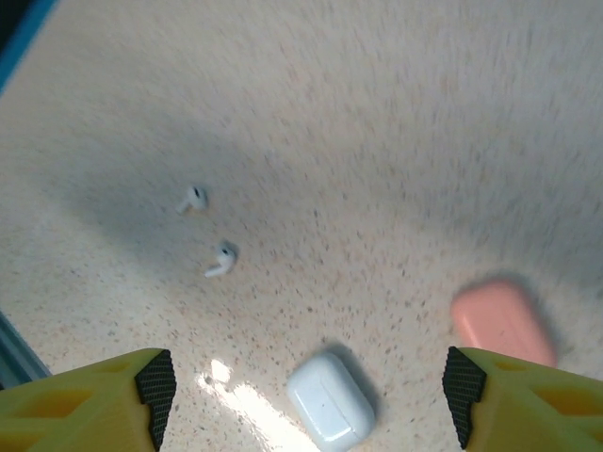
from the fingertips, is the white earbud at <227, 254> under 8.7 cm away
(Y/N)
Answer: N.
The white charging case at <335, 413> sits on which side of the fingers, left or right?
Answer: Right.
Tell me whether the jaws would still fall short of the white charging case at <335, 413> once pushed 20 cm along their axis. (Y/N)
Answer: N.
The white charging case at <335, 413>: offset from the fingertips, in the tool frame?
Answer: 1.9 cm to the right / 13.4 cm down / 8.8 cm forward.
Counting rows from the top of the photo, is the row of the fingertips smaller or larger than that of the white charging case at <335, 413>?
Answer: Smaller.
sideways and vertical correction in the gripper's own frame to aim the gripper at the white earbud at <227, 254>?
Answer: 6.3 cm to the left / 7.9 cm down.
